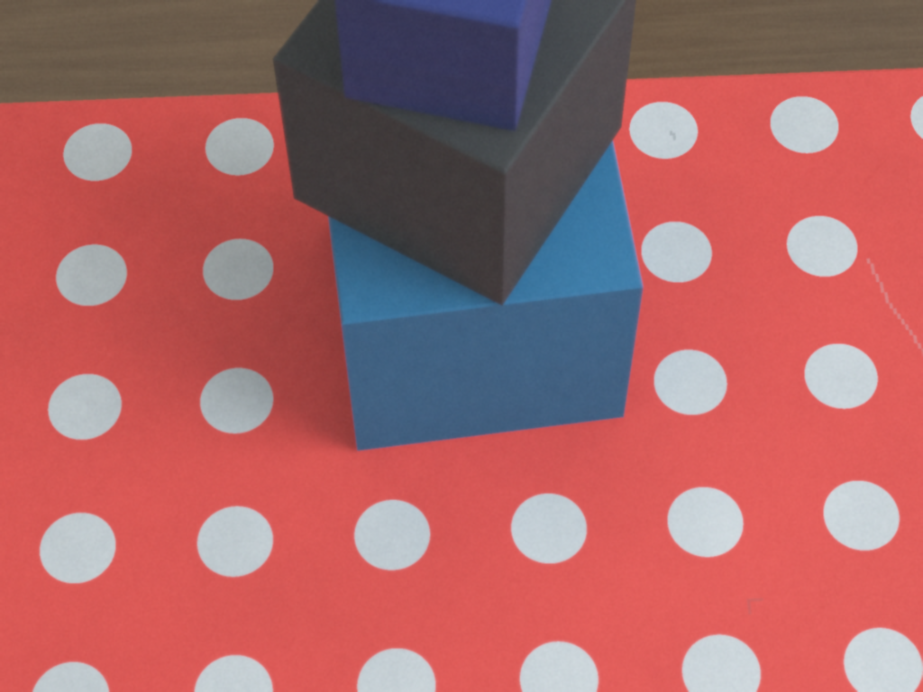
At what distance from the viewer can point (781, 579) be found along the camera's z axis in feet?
1.31

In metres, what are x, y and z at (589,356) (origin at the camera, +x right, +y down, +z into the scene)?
(0.025, 0.002, 0.388)

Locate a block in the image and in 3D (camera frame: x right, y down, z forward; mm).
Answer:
[454,168], at (-1, -29, 332)

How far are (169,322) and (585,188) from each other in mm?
102

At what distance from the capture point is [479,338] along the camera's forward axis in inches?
14.77

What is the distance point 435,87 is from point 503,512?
11.3cm

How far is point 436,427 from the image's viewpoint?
0.41 meters

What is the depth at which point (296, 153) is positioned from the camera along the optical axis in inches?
14.14

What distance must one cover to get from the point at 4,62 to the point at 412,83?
3.724ft

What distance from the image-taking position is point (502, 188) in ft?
1.08

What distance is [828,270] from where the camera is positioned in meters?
0.43

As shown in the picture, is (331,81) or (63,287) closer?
(331,81)

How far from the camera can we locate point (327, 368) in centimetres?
42.1

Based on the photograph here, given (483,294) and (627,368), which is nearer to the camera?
(483,294)

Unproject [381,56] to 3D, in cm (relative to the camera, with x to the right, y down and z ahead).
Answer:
(-1.3, -4.6, 31.8)

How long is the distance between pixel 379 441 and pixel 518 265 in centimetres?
6.5

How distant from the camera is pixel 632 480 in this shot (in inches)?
16.08

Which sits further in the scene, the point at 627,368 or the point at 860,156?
the point at 860,156
